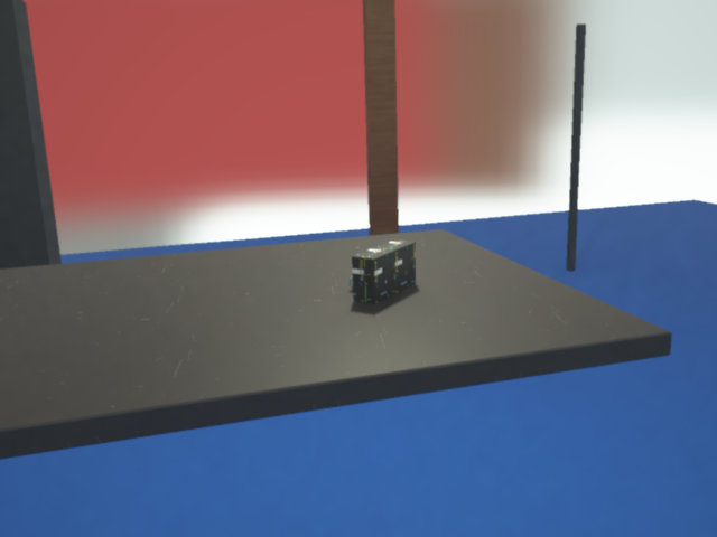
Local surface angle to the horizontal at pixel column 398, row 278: 90 deg
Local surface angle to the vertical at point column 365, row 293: 0 deg
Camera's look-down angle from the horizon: 14 deg
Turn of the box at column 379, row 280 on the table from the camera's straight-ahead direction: 33 deg
